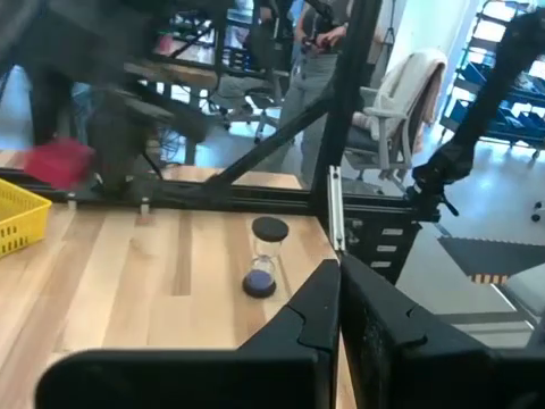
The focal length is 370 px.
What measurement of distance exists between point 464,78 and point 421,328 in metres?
4.330

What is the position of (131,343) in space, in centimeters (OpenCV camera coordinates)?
(-14.8, 14.8, 40.2)

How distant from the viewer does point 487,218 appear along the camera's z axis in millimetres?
2757

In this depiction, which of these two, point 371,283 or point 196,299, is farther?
point 196,299

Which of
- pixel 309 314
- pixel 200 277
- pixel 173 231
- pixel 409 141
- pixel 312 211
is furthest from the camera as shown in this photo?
pixel 409 141

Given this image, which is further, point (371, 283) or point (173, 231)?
point (173, 231)

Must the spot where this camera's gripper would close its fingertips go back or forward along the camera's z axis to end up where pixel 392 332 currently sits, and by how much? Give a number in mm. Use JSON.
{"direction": "back", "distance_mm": 47}

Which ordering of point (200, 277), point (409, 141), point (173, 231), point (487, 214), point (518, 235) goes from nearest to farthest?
point (200, 277), point (173, 231), point (409, 141), point (518, 235), point (487, 214)

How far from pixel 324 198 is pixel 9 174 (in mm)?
537

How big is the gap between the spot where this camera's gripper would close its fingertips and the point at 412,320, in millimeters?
43

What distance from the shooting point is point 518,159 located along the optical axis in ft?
14.582

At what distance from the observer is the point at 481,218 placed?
107.93 inches

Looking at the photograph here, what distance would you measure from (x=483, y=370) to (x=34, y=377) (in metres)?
0.426

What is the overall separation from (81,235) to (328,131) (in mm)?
416

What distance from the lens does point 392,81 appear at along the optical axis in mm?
2352

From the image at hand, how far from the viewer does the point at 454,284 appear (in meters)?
1.918

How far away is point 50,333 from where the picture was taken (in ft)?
1.316

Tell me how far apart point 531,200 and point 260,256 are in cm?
373.0

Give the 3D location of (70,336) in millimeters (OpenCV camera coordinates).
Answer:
(-208, 138, 400)

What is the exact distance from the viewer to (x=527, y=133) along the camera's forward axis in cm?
386.6

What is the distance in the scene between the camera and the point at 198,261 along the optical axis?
539 millimetres

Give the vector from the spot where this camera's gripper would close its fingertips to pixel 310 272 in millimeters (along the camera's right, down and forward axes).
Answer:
(38, 82, 447)

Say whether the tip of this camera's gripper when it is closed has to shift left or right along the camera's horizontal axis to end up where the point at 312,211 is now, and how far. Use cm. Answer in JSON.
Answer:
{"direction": "right", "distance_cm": 5.9}

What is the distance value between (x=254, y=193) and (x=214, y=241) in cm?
16.1

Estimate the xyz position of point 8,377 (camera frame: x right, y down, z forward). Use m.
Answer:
(-0.238, 0.158, 0.354)

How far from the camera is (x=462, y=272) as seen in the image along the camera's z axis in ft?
6.708

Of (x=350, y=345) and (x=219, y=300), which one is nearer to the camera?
(x=350, y=345)
